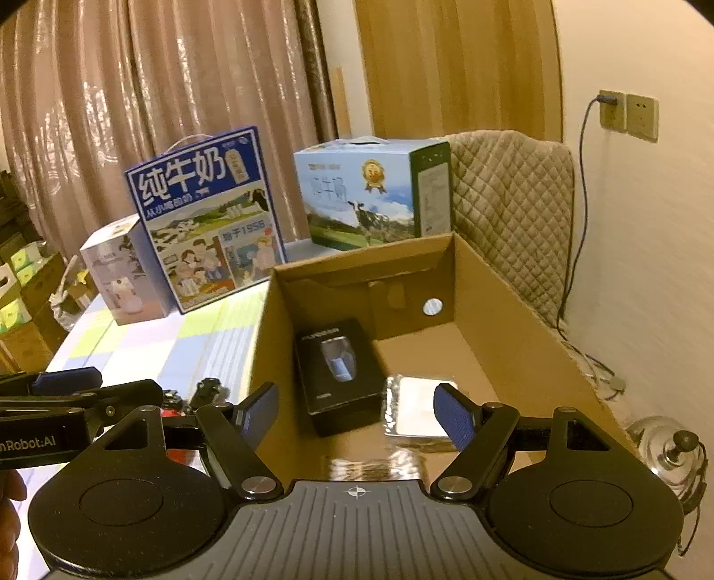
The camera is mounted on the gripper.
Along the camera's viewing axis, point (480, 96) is 0.591 metres out.
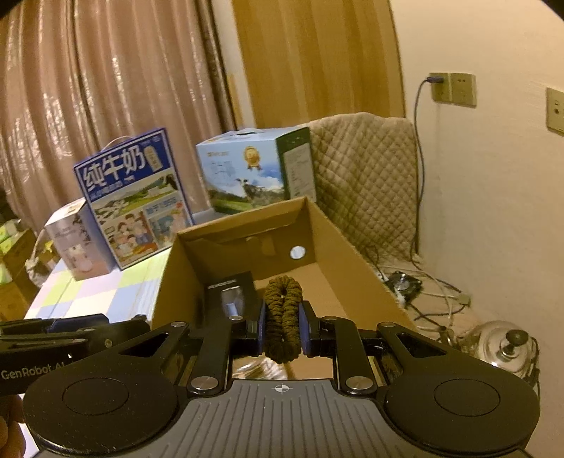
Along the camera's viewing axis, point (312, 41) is 0.573 metres out.
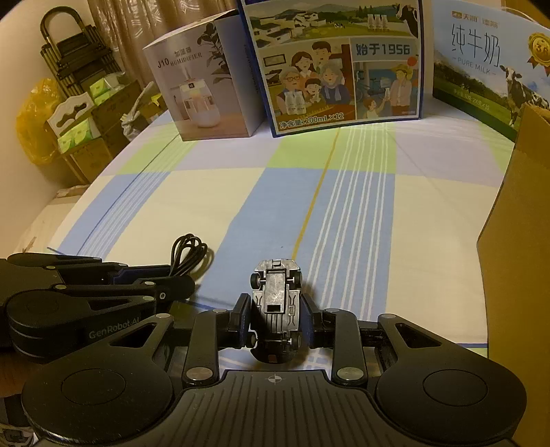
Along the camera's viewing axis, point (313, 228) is 0.219 metres out.
